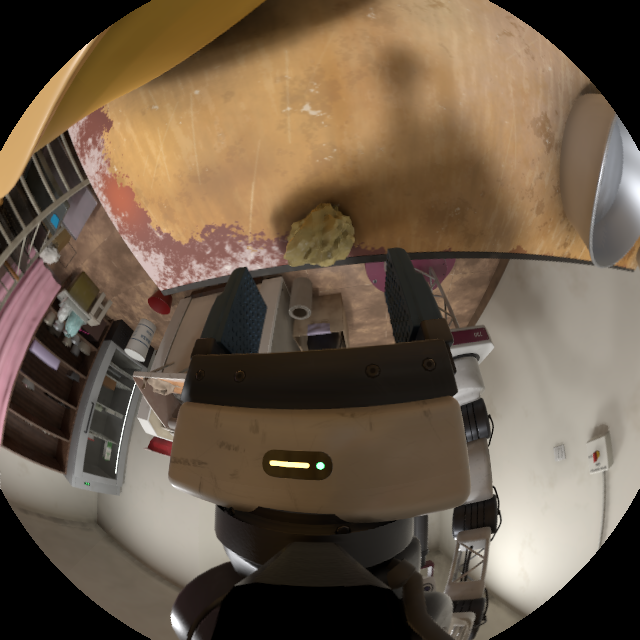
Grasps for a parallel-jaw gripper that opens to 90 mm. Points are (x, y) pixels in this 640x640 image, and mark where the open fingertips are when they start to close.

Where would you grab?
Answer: [[272, 231], [367, 233]]

